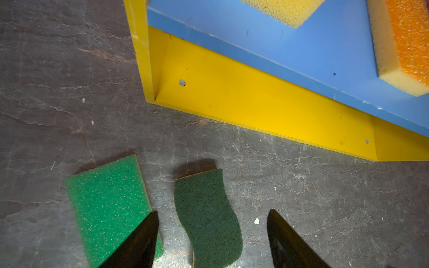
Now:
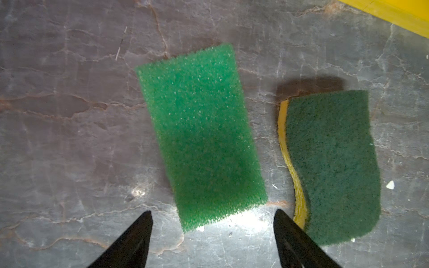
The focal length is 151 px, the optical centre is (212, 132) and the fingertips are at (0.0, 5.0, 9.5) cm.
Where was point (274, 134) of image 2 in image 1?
[173, 201]
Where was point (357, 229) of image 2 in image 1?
[226, 259]
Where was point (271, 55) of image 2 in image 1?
[167, 152]
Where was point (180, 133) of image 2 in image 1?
[96, 218]
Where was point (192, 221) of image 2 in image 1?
out of view
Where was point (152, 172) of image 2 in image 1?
[75, 250]
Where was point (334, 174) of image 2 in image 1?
[204, 225]
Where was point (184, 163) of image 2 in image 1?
[98, 239]
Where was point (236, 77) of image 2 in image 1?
[137, 174]
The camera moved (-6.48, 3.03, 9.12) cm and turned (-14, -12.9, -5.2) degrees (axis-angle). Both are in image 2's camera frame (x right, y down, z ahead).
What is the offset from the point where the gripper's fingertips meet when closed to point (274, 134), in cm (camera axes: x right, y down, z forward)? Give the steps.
Same point in image 1: (173, 201)
Lens distortion: small
Without the rotation = (173, 201) rotated by (14, 12.9, 5.2) degrees = (206, 157)
Parallax in x = 206 - 274 = -68 px
Pixels from centre = 206 - 212 = -6 px
Depth = (focal length * move right - pixels from centre * move ahead) / parallax = (151 * (-6.48) - (-6) * 9.12) / (-68) = (-978.48 - (-54.72)) / (-68) = -923.76 / (-68) = 13.6 cm
Right of the camera = (x - centre x) * depth / focal length = (274 - 212) * 13.6 / 151 = 5.6 cm
Down from the camera = (y - centre y) * depth / focal length = (134 - 132) * 13.6 / 151 = 0.2 cm
From the fingertips = (right, down, depth) - fingertips = (5.6, 0.2, 13.6) - (0.0, 5.0, 9.5) = (5.6, -4.8, 4.1) cm
Would the fingertips close on that exact spot? no
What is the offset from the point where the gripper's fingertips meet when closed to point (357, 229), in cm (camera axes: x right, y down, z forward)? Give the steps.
Same point in image 1: (226, 259)
Lens distortion: small
Without the rotation = (226, 259) rotated by (14, 12.9, 5.2) degrees = (248, 211)
Parallax in x = 248 - 357 = -109 px
Pixels from centre = 248 - 212 = 36 px
Depth = (focal length * move right - pixels from centre * move ahead) / parallax = (151 * (-6.48) - 36 * 9.12) / (-109) = (-978.48 - 328.32) / (-109) = -1306.8 / (-109) = 12.0 cm
Right of the camera ≈ 11.5 cm
Down from the camera ≈ 7.2 cm
From the fingertips = (right, down, depth) - fingertips = (11.5, 7.2, 12.0) - (0.0, 5.0, 9.5) = (11.5, 2.2, 2.5) cm
Would the fingertips close on that exact spot? no
